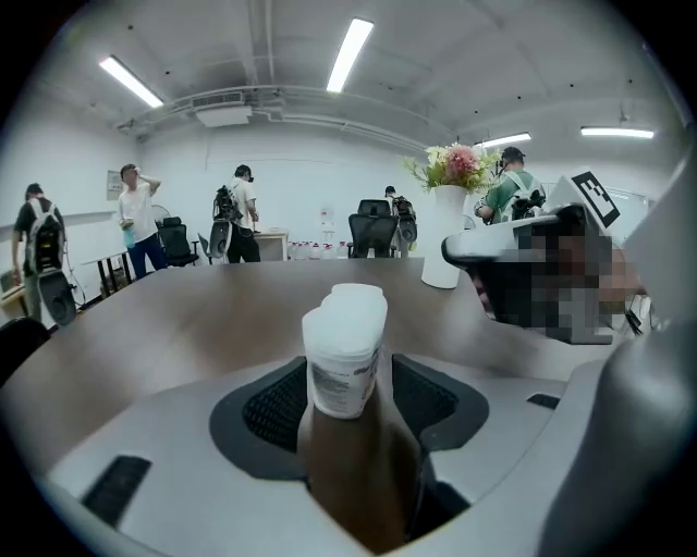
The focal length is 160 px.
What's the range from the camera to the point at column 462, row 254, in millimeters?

Roughly 116 mm.

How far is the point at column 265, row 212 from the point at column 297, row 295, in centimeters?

Roughly 294.8 cm.

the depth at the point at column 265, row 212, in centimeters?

Roughly 262.9 cm.

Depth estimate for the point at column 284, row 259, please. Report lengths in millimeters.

Roughly 2237 mm.

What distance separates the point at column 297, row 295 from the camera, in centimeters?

Roughly 31.0 cm.

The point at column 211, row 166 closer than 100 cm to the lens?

No.

